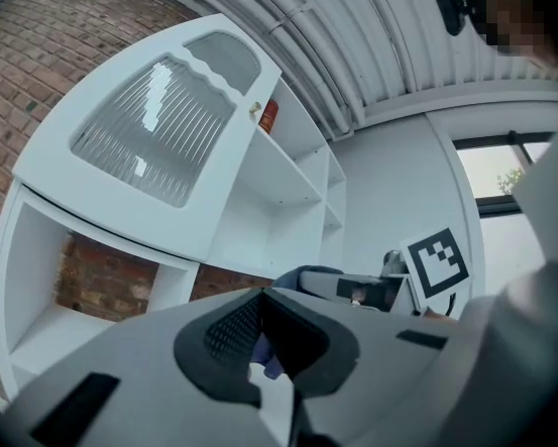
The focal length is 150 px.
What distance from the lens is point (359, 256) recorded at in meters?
0.973

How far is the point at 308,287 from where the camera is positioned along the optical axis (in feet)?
0.629

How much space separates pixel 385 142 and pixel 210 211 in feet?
5.119

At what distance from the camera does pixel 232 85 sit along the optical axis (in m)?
0.249

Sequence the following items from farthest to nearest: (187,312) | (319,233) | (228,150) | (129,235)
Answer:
(319,233) > (228,150) > (129,235) > (187,312)

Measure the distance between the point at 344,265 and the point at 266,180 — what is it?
2.685 ft

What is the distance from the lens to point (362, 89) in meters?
1.086

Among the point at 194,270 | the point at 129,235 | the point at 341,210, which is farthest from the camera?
the point at 341,210

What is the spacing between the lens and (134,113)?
12.7 centimetres

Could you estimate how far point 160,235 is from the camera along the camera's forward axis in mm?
161

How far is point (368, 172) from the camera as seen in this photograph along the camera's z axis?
1144 mm

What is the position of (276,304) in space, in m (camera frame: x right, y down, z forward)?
(-0.001, 0.052, 0.093)

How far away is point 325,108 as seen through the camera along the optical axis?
1.087m

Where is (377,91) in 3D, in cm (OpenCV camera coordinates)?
(101.8, -127.2, 107.1)

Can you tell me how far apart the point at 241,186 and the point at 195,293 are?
0.445 metres

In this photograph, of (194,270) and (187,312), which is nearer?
(187,312)

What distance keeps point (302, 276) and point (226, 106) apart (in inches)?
13.32

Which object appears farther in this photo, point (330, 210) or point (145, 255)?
point (330, 210)

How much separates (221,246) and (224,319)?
18.74 inches

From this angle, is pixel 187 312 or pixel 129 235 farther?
pixel 129 235

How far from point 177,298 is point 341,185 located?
962 mm

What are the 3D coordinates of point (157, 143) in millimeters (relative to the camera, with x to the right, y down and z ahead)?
(-171, -113, 160)

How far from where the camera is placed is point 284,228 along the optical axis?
0.660 m
